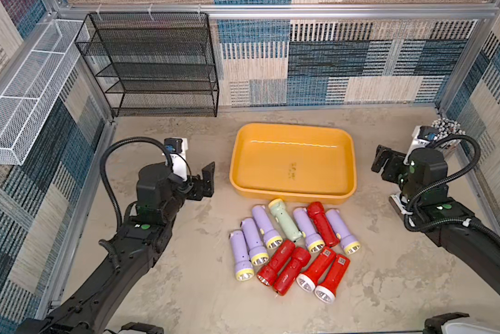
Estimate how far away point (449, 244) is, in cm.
59.2
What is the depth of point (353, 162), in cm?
99.5
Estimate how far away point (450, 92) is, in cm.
119.1
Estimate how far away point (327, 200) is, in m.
0.95
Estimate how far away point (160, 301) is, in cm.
83.5
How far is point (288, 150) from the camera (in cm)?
112.1
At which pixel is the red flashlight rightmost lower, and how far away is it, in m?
(325, 291), 0.798 m
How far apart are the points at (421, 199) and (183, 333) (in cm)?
59.2
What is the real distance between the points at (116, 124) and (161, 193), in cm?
68.0
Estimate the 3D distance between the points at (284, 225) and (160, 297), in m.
0.35
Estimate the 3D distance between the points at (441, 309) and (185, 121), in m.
0.91
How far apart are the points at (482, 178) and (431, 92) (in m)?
0.34
